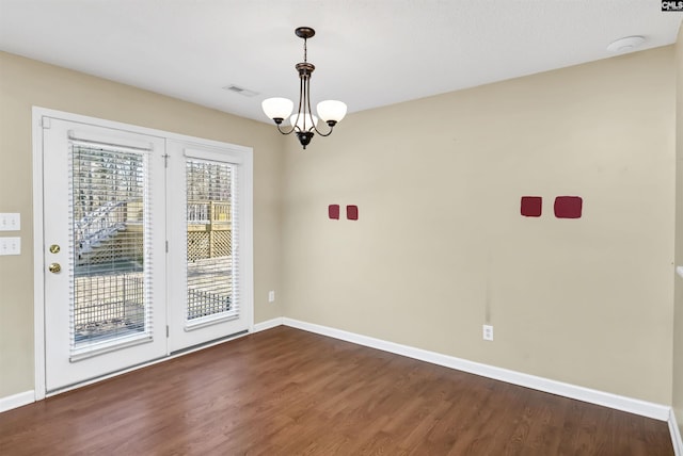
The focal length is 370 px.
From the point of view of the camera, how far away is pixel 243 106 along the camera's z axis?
382 centimetres

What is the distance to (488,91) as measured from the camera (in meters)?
3.21

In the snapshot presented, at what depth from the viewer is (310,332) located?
445 centimetres

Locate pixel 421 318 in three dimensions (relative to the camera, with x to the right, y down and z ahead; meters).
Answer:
(0.77, 0.88, 3.62)

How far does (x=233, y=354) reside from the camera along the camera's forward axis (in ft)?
12.2

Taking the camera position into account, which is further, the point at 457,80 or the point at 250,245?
the point at 250,245

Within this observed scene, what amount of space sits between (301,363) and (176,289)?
143 cm

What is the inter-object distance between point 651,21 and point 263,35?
7.60ft

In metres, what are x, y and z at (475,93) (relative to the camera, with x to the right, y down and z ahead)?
(1.18, -1.19, 3.28)

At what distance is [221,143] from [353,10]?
2.40 metres

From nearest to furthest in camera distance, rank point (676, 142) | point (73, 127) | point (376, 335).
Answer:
point (676, 142) → point (73, 127) → point (376, 335)

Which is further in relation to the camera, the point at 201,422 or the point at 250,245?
the point at 250,245

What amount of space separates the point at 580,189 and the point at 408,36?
1.70m

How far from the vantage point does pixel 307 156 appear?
4496 millimetres

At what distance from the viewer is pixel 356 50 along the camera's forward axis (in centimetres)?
259

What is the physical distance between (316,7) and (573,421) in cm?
310

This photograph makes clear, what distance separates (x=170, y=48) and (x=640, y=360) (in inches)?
154

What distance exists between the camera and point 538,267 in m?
2.98

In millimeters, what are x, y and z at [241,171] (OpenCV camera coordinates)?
(-1143, -654, 4277)

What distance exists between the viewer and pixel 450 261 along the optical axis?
11.2 feet

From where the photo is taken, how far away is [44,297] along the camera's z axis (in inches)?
111

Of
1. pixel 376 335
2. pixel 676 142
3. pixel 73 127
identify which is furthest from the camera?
pixel 376 335
